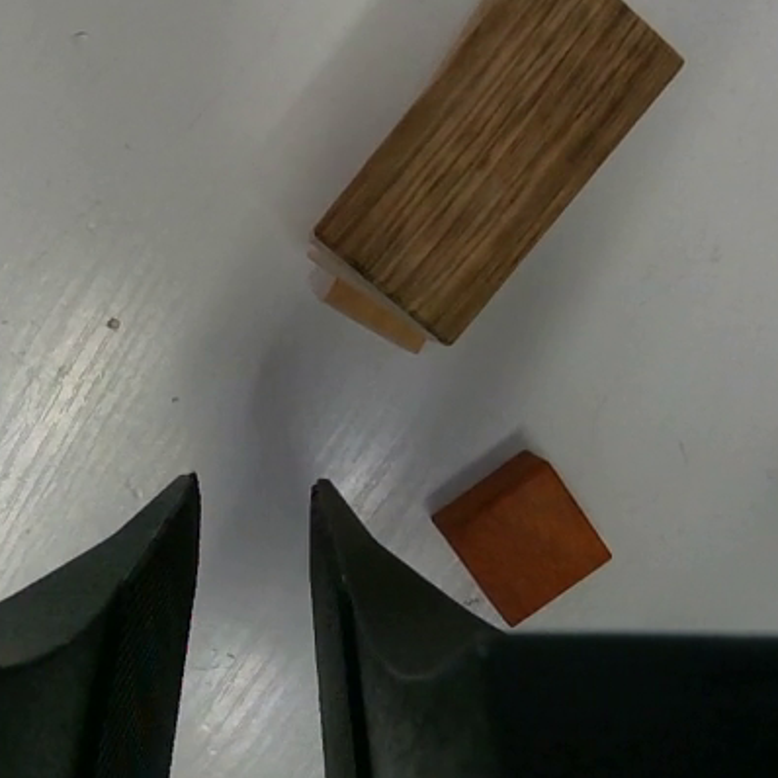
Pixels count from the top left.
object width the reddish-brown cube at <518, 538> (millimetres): 29
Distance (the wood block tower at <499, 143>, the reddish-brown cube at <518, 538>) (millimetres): 95
